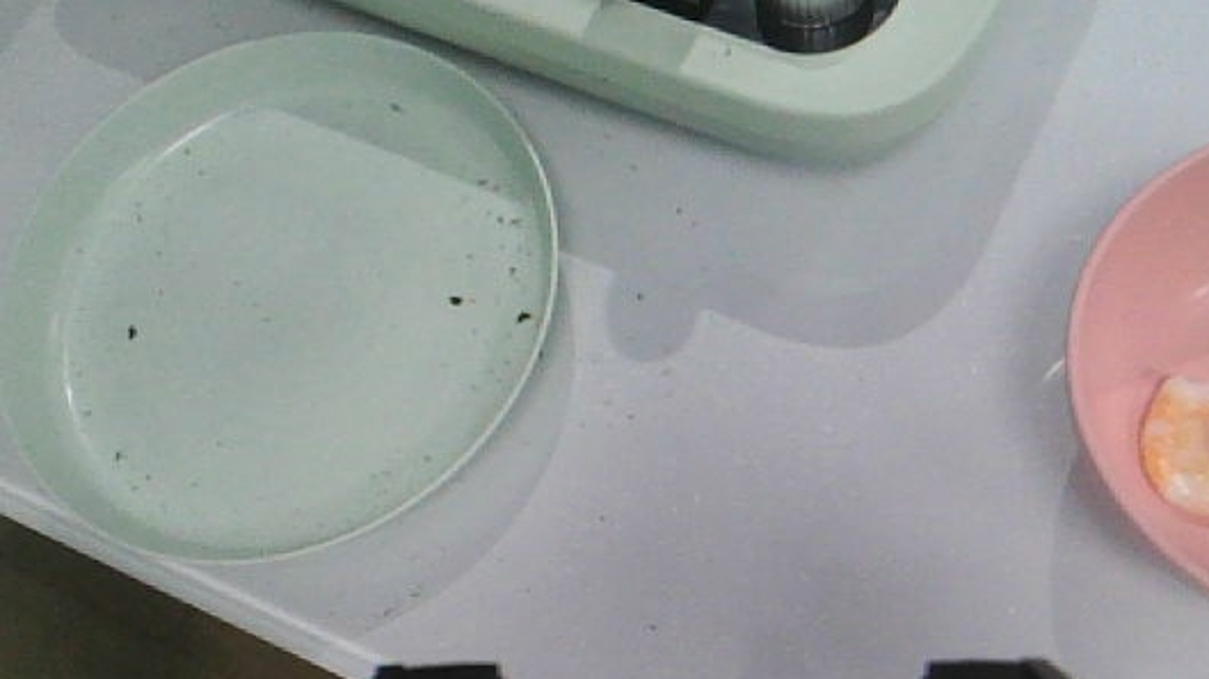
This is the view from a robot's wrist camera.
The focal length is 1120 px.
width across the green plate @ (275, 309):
187 mm.
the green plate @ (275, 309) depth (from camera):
379 mm.
